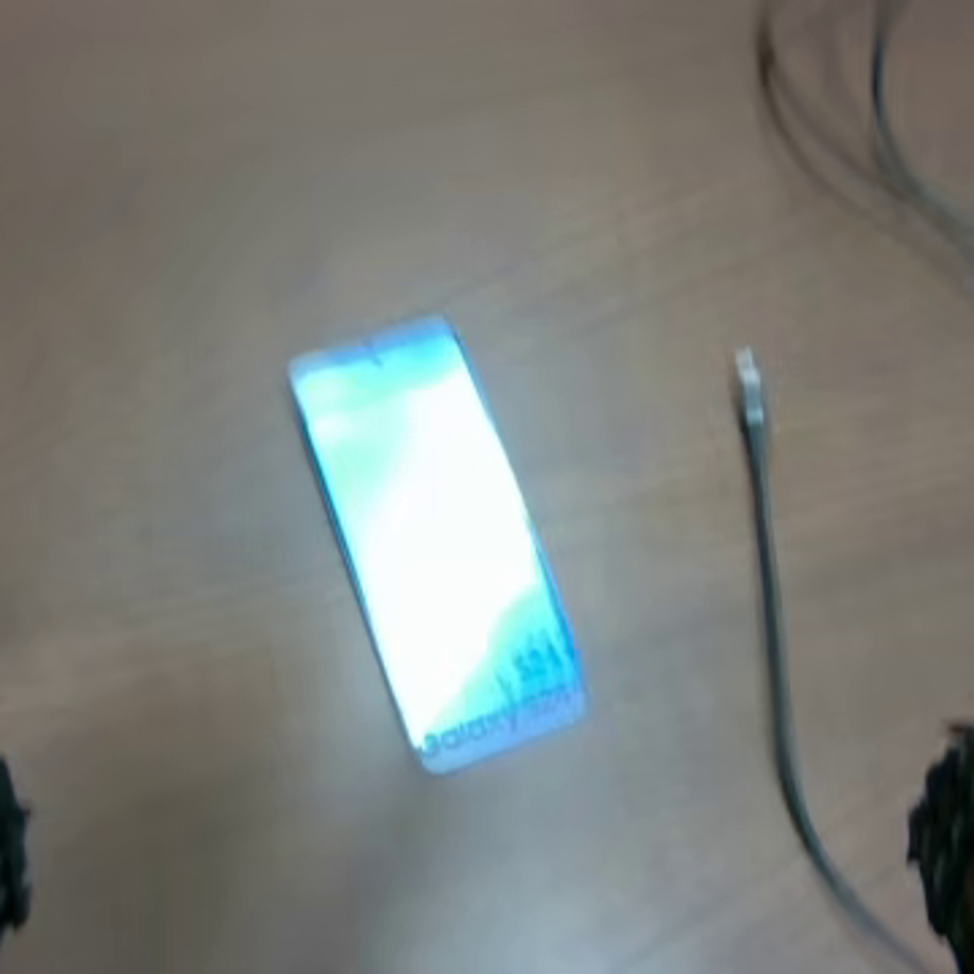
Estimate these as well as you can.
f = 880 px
- the phone offset left or right of the fingertips: 0.5 centimeters to the left
- forward gap from fingertips along the approach axis to the phone: 24.9 centimeters
